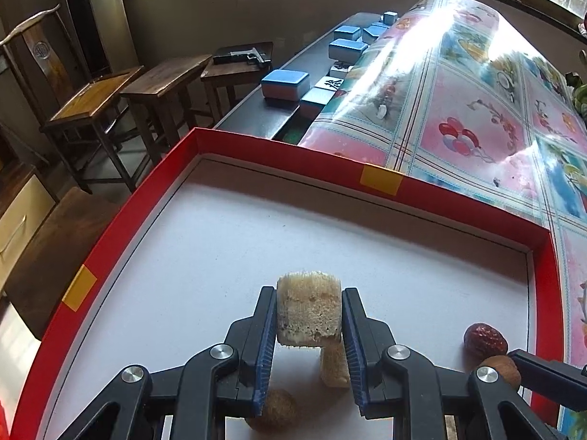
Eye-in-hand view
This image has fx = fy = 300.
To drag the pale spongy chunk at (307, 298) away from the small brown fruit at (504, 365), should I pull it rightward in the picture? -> No.
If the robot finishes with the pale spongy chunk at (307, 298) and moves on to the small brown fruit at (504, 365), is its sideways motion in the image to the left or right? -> Right.
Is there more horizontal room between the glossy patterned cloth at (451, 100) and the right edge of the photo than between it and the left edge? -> No.
